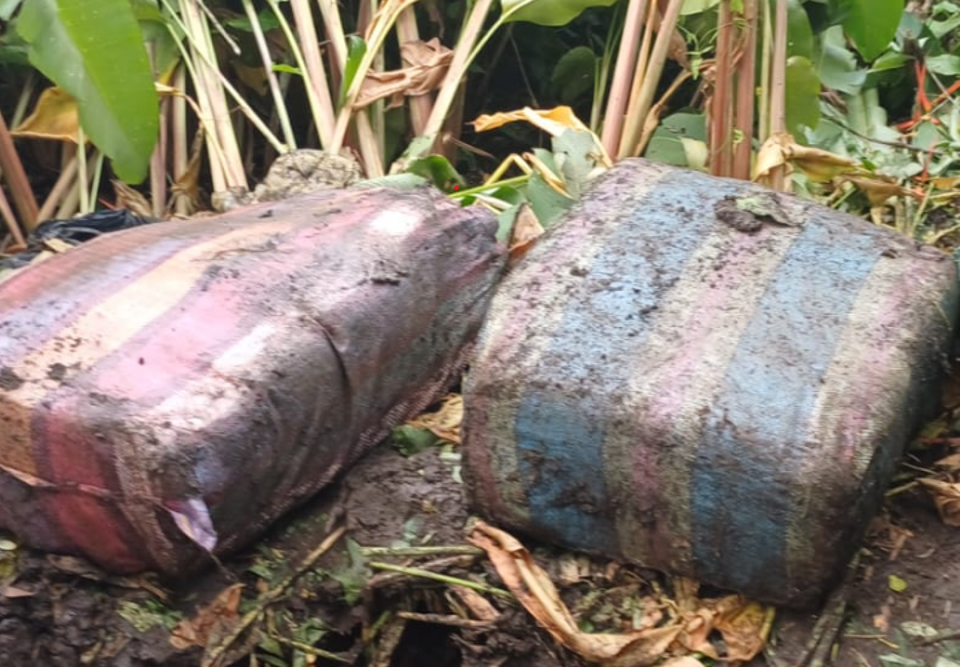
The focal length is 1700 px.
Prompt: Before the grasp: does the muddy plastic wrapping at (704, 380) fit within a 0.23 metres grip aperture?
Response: Nope.

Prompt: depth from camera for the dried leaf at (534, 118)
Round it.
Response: The dried leaf at (534, 118) sits about 2.5 metres away.

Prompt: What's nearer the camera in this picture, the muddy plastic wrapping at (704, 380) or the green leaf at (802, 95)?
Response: The muddy plastic wrapping is nearer the lens.

